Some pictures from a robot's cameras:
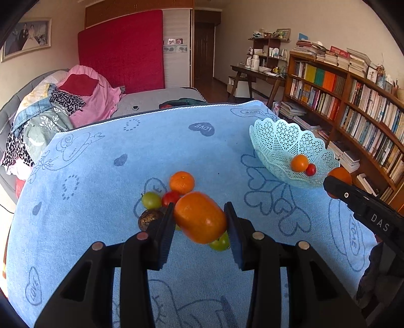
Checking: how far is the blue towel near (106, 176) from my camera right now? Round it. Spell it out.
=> Twenty-six centimetres.
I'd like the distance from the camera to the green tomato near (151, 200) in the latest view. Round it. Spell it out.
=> Twenty-one centimetres.
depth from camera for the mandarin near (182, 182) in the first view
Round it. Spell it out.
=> Twenty-three centimetres.
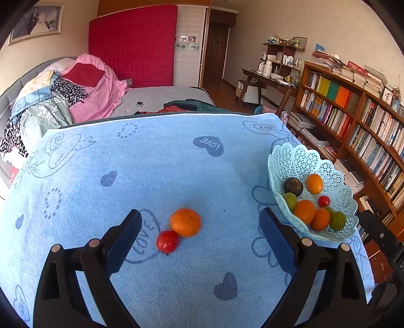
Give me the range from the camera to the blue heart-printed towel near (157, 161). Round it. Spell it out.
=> Twenty-eight centimetres.
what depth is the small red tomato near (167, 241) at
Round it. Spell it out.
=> Sixteen centimetres.
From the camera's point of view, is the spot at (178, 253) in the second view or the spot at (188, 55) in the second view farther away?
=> The spot at (188, 55) in the second view.
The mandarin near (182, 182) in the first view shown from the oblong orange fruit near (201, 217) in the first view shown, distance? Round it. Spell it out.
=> Fourteen centimetres.
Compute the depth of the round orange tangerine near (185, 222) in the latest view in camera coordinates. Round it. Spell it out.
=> Eighteen centimetres.
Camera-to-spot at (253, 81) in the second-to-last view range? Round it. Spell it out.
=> Two hundred forty-five centimetres.
